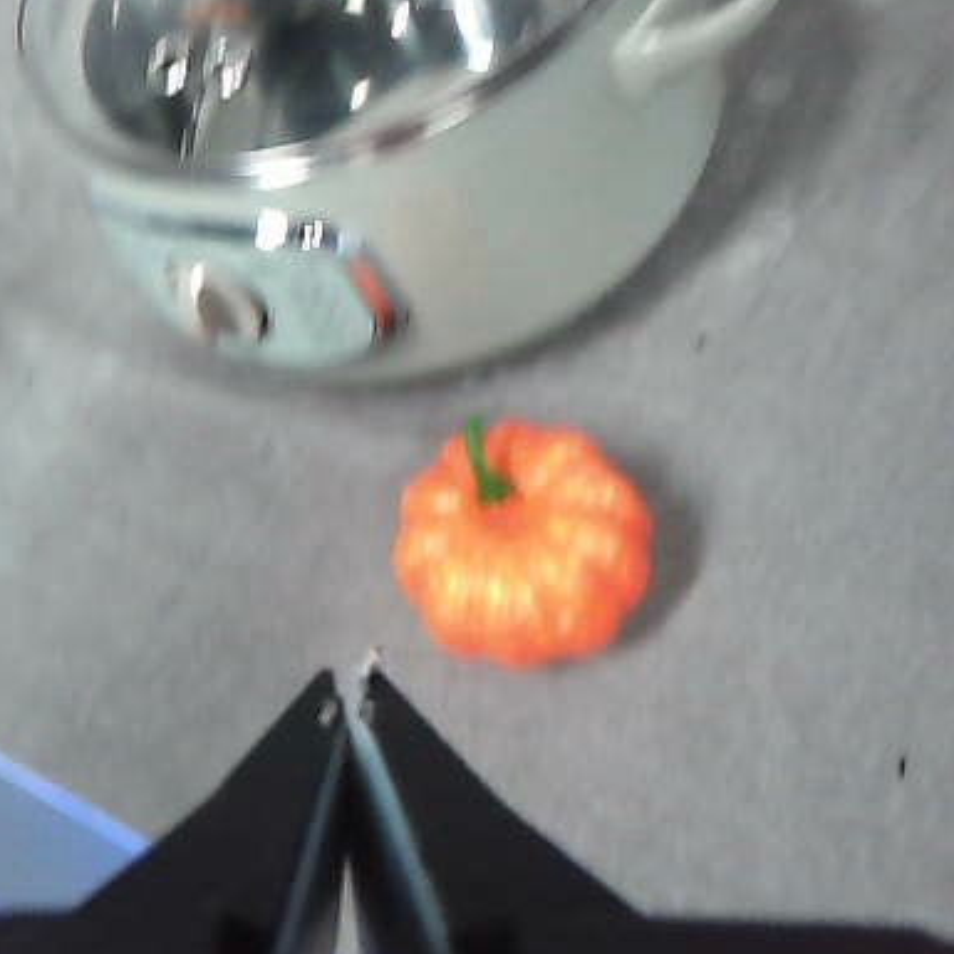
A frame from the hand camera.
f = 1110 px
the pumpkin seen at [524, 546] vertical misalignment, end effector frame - Down 6.9 centimetres.
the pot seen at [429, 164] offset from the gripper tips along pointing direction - 22.8 centimetres.
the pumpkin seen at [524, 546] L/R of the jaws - Right.
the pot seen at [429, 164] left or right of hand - Right.
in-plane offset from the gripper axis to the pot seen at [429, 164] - Right 2.5 centimetres, up 4.0 centimetres.
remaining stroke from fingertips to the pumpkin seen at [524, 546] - 19.5 centimetres.
